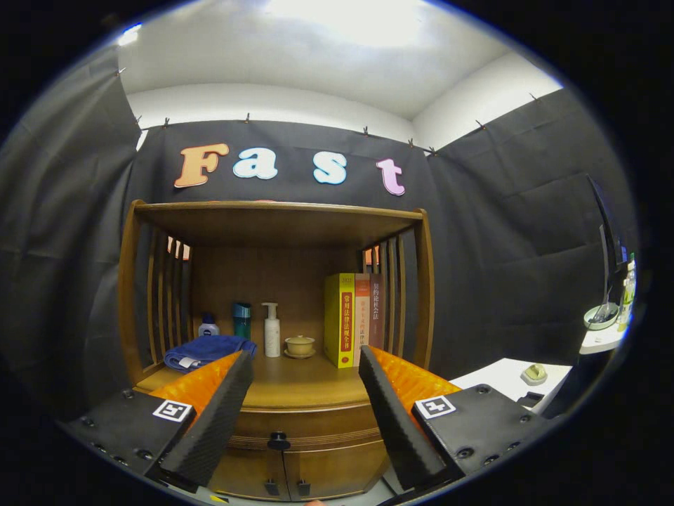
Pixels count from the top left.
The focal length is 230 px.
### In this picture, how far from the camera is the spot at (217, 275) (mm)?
763 millimetres.

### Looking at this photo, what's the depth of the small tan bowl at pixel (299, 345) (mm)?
735 millimetres.

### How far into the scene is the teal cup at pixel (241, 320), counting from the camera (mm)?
729 millimetres.

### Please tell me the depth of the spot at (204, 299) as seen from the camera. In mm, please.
730 millimetres.

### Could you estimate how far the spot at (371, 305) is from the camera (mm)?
705 millimetres.

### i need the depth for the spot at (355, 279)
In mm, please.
703 millimetres.

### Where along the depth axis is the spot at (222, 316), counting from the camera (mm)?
741 millimetres.

